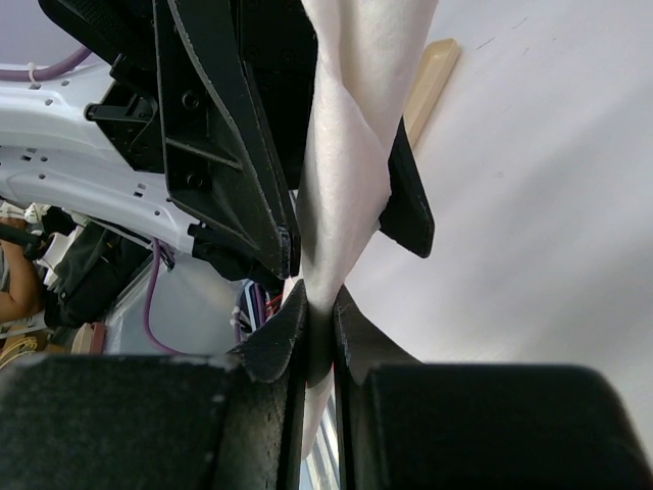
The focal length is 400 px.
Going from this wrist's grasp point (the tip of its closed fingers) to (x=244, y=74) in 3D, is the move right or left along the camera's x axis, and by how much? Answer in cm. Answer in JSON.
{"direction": "left", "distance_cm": 2.3}

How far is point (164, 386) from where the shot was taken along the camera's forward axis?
3.4 cm

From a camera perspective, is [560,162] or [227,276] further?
[227,276]

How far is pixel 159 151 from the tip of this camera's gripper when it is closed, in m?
0.187

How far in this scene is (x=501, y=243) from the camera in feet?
1.158

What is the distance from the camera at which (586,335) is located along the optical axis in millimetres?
279

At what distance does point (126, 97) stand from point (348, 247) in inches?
9.23

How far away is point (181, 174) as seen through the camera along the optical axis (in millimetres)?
156

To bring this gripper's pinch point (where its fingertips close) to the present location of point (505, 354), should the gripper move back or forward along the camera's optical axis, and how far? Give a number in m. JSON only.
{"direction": "forward", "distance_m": 0.160}

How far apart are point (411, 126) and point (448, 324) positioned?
25.0 centimetres

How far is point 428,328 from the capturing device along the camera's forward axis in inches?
14.31

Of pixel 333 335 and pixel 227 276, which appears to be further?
pixel 227 276

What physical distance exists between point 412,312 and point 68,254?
82.9 cm

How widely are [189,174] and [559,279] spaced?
284mm

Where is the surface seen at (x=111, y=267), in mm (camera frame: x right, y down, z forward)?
(-462, 50, 848)

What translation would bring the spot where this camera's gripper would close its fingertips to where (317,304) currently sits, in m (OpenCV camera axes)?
(0.000, 0.000, -0.026)

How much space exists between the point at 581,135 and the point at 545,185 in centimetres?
5.5

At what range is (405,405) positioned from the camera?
36 millimetres

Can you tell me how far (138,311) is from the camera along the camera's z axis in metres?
0.793

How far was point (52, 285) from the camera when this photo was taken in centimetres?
122.2

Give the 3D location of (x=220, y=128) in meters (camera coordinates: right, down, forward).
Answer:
(-0.038, -0.041, 0.140)

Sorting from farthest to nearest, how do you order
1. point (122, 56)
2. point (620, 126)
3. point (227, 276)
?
point (227, 276)
point (620, 126)
point (122, 56)

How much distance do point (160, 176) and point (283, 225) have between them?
35.0 centimetres

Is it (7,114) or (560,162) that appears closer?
(7,114)

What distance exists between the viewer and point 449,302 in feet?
1.184

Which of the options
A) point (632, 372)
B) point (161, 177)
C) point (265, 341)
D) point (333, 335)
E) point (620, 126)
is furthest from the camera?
point (161, 177)

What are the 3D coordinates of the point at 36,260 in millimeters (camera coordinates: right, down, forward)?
(-951, 53, 1289)
